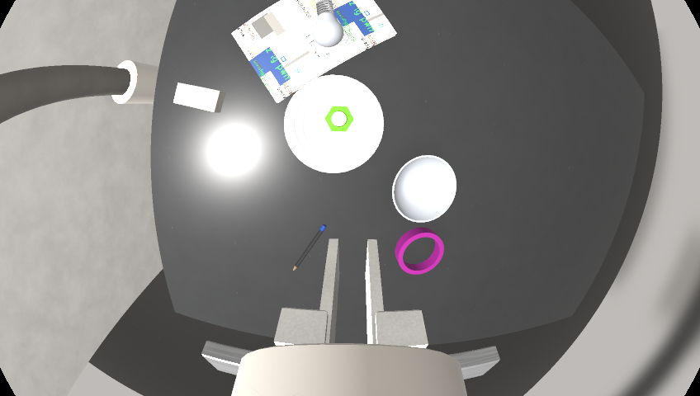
The distance between the lens and the bowl near (424, 188) is 421 mm.
Measured point to point, the nut near (348, 118) and the book near (295, 47) are 146 mm apart.
In this image, the depth of the plate near (316, 133) is roughly 376 mm.
Comparing how far point (411, 53) and the bulb near (327, 25) are from the camera, the nearer is the bulb near (327, 25).
The nut near (348, 118) has a depth from the camera of 353 mm.
From where the picture was taken, point (153, 237) is about 572 mm away.
Checking point (504, 242) against the book near (295, 47), the farther from the camera turns out to be point (504, 242).
The camera's distance to the block near (199, 97) comes out to 318 mm.
